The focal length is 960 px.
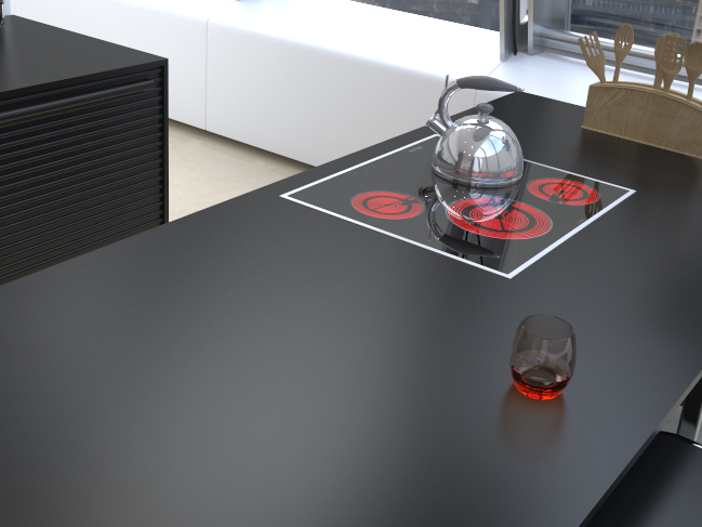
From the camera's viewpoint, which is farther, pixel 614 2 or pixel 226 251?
pixel 614 2

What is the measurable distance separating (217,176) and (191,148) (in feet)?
1.35

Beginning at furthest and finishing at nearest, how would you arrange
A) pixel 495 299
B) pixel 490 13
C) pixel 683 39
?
pixel 490 13, pixel 683 39, pixel 495 299

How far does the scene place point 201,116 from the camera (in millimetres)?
4938

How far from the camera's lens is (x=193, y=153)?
4787 mm

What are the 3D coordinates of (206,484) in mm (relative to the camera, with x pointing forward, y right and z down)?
(1200, -178, 270)

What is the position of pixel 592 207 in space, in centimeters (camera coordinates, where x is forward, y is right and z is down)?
(213, 54, -13)

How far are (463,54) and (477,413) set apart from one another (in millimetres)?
2983

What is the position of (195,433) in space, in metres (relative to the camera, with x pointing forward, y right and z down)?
(1.29, -0.21, 0.22)

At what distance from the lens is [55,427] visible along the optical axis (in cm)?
128

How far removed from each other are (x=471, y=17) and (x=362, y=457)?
3.46 meters

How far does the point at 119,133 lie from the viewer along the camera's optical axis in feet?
9.89

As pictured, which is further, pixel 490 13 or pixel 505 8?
pixel 490 13

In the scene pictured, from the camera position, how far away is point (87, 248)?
3.05 metres

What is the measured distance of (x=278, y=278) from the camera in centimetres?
172

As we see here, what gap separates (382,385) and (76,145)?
70.4 inches

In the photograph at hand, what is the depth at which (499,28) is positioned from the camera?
4329 mm

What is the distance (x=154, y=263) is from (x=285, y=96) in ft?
9.61

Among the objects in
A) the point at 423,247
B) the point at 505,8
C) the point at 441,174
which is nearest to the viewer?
the point at 423,247

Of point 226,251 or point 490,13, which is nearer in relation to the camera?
point 226,251

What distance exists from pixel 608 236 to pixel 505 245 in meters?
0.24

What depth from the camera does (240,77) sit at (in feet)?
15.4

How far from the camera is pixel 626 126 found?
2.62 metres
